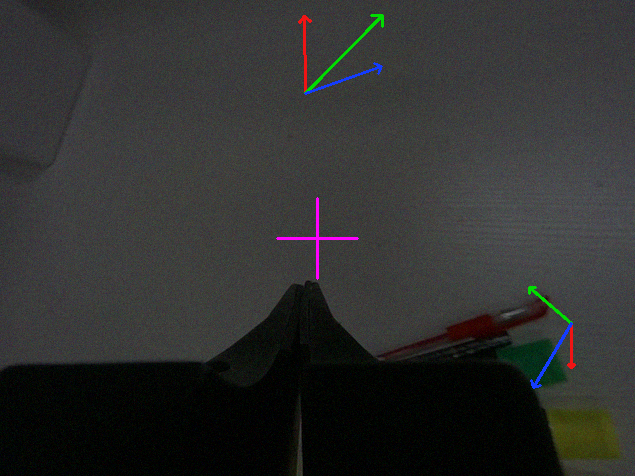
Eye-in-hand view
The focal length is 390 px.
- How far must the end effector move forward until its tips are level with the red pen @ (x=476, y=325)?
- 3.8 cm from the fingertips.
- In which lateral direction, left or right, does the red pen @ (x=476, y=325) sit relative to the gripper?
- The answer is right.
